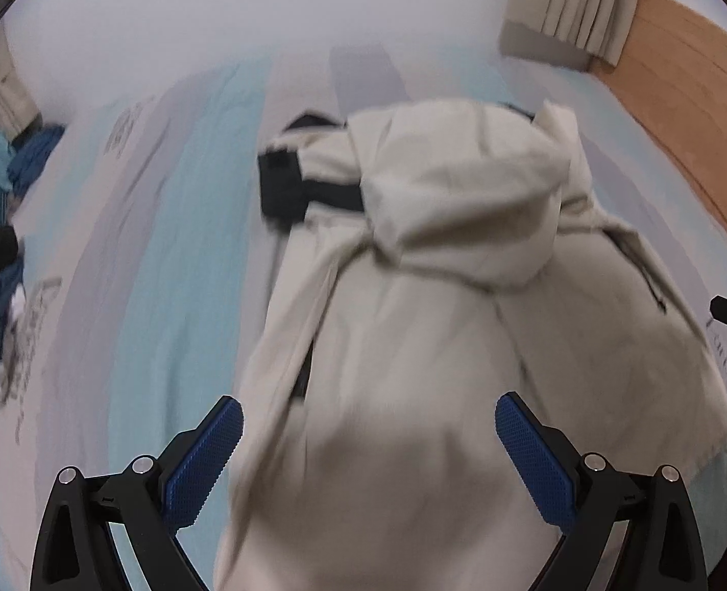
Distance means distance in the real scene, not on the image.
Distance (pixel (192,279), pixel (160,153)): 33 cm
nearest to cam (pixel (349,46)|pixel (619,298)): pixel (619,298)
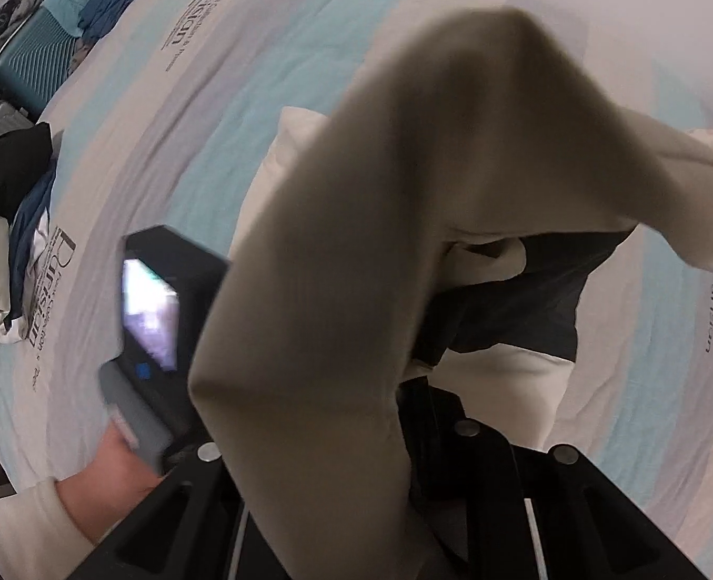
Distance (pixel (615,318), pixel (249,175)): 39 cm
nearest to cam (pixel (182,185)|pixel (615,318)): pixel (615,318)
